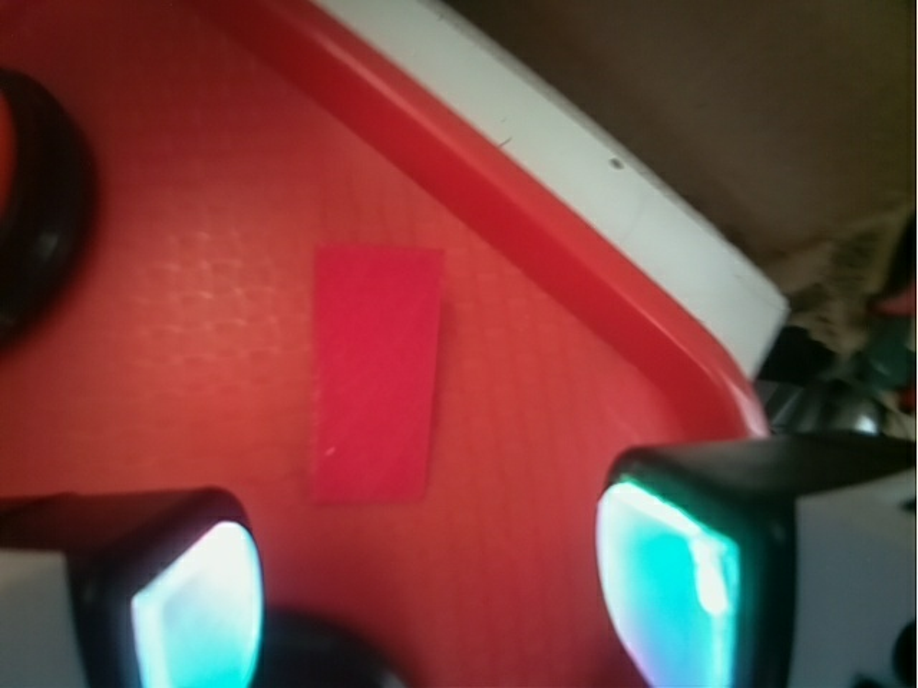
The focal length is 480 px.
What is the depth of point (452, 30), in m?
0.147
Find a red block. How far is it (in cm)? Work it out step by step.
Location: (376, 373)
Edge pixels: (375, 501), (379, 246)
Span in the image = √((379 - 375)² + (501 - 246)²) = 255 px
Actual span ≈ 6.6 cm
Depth = focal length · actual span / span in the image = 480 · 6.6 / 255 = 12.4 cm
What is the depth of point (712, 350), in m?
0.128
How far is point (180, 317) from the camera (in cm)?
12.0
